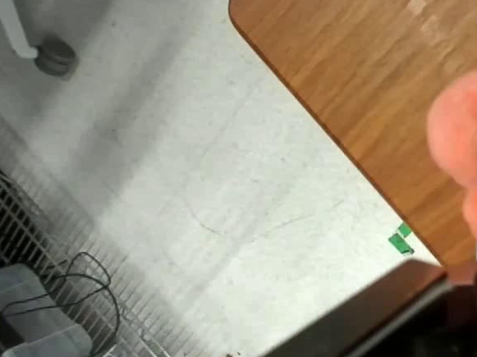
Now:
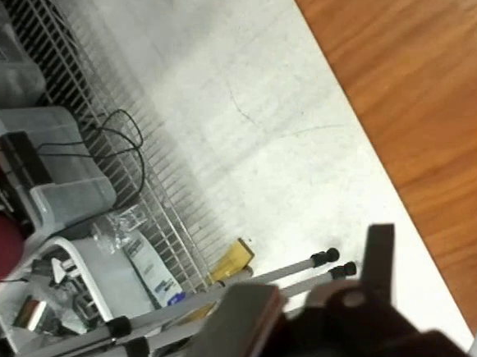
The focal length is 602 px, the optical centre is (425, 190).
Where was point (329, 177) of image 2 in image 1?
[306, 268]
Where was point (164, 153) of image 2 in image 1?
[133, 286]
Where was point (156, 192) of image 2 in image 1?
[133, 327]
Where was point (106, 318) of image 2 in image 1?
out of view
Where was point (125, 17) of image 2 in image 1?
[71, 162]
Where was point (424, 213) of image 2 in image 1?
[435, 233]
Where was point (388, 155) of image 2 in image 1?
[392, 189]
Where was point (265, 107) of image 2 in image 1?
[228, 216]
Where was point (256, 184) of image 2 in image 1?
[233, 293]
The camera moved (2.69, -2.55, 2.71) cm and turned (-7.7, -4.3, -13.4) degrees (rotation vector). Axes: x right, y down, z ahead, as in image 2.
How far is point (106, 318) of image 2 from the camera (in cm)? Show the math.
In image 1: out of view, so can't triangulate
Estimated depth ~ 109.4 cm
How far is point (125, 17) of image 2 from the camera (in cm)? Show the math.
In image 1: (71, 162)
Lens distortion: small
With the camera's turn undone = (71, 162) rotated by (7.7, 4.3, 13.4) degrees = (146, 8)
Shift in x = 146 - 125 = 21 px
Pixels from centre = 146 - 425 = -279 px
Depth = (focal length * move right - pixels from centre * move ahead) / shift = (602 * 2.69 - (-279) * 2.71) / 21 = (1619.38 - (-756.09)) / 21 = 2375.47 / 21 = 113.1 cm
